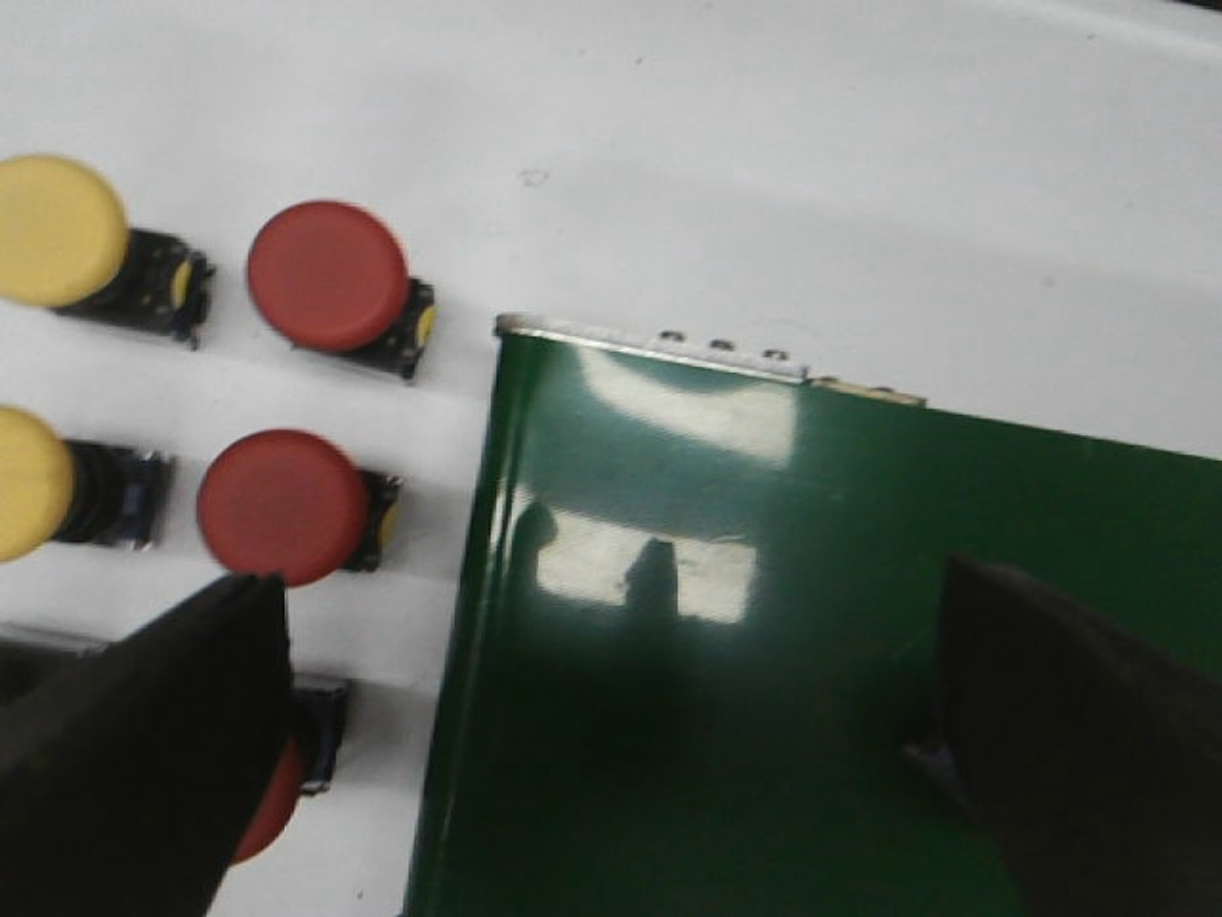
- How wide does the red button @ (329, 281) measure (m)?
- 0.038m.
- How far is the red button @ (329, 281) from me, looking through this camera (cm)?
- 22.7cm.
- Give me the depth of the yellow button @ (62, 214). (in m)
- 0.221m.
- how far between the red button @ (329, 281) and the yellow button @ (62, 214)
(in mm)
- 63mm.
